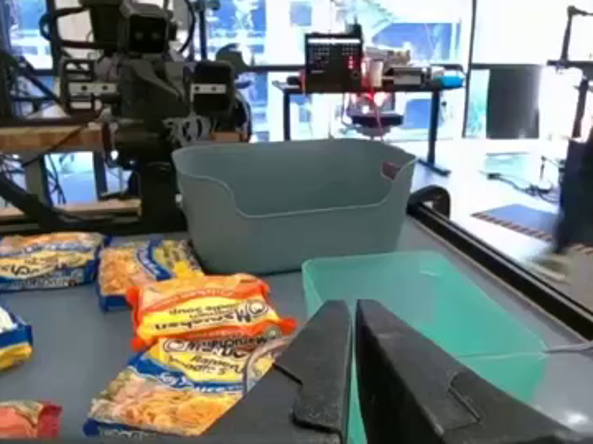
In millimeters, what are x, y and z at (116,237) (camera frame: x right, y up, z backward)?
(-240, -21, -722)

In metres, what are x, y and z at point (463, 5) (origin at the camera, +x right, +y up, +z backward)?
(1.245, 1.611, -3.992)

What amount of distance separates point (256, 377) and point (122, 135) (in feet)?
1.397

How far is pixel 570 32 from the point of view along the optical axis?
399.1 centimetres

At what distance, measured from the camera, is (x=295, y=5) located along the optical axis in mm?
3731

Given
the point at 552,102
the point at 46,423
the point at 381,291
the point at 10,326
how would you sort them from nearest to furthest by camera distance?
the point at 46,423
the point at 10,326
the point at 381,291
the point at 552,102

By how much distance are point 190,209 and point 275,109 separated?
3139 millimetres

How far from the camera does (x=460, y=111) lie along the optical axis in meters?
4.182

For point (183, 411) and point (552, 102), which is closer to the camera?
point (183, 411)

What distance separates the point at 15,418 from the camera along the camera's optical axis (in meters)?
0.302

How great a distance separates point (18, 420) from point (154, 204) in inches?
17.47

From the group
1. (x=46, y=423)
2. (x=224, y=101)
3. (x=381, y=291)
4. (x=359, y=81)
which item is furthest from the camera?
(x=359, y=81)

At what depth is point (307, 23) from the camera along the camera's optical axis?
3.781 m

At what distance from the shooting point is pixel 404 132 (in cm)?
405.4

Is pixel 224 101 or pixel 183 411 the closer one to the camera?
pixel 183 411

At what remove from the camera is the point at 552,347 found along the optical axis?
41.5 centimetres

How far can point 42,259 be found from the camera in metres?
0.588

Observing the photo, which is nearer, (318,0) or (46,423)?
(46,423)

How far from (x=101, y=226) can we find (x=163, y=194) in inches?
3.68

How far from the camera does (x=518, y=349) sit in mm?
335

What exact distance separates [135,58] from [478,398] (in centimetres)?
57.9

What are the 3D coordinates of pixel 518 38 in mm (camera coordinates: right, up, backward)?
(1707, 1414, -4110)

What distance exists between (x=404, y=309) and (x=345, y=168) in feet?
1.106
